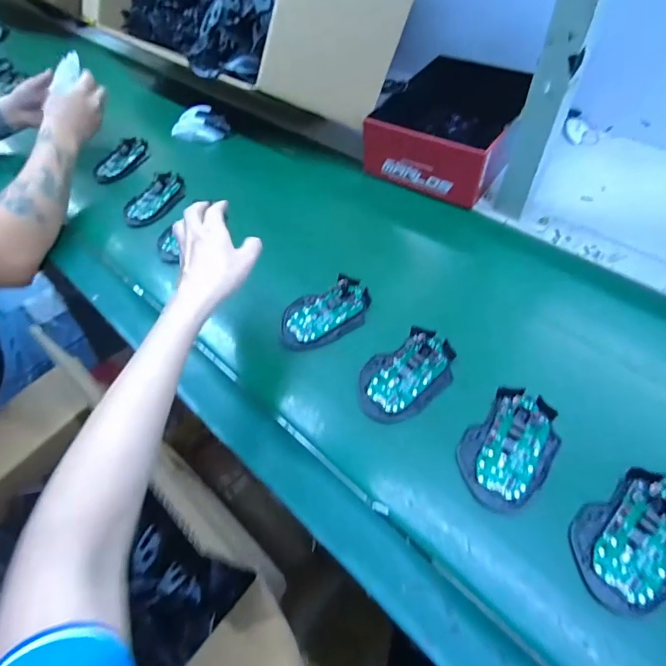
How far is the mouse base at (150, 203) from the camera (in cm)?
65.2
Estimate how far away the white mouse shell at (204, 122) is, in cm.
76.1
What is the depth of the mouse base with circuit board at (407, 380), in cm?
44.1
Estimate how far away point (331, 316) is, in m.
0.48
